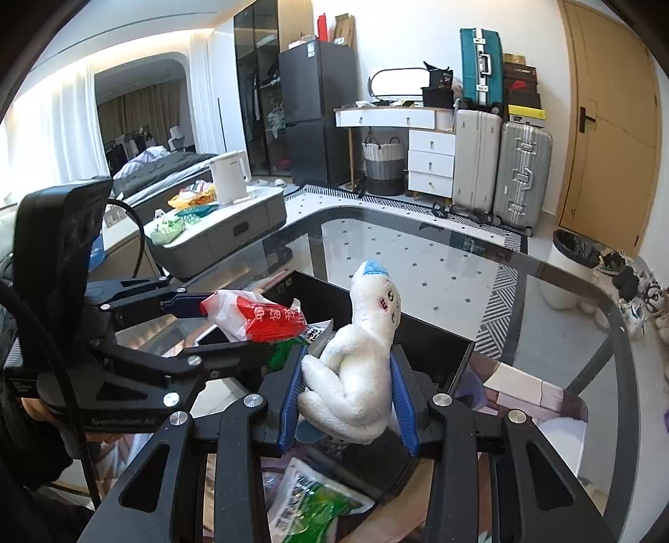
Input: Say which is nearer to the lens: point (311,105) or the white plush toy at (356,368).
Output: the white plush toy at (356,368)
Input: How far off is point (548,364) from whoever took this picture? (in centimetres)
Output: approx. 22.1 centimetres
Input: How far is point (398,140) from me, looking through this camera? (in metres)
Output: approx. 1.885 metres
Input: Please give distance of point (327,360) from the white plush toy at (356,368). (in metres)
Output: approx. 0.013 metres
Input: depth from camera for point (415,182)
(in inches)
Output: approx. 68.1 inches
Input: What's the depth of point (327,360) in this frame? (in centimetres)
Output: approx. 10.4 centimetres
